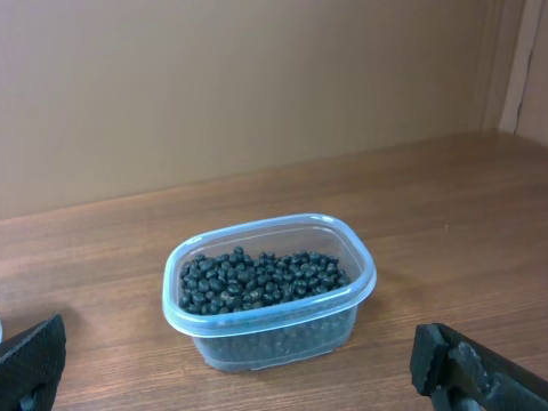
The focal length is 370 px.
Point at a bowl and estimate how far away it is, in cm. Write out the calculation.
Location: (277, 335)
Edges: (163, 313), (375, 271)
Size in pixels = √((375 - 163)² + (313 - 271)²) = 216 px
Physical size ≈ 15.2 cm
Distance = focal length · physical size / size in pixels = 370 · 15.2 / 216 = 26.0 cm
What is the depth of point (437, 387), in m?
0.088
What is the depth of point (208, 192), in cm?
58.8
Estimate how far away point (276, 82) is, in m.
0.571
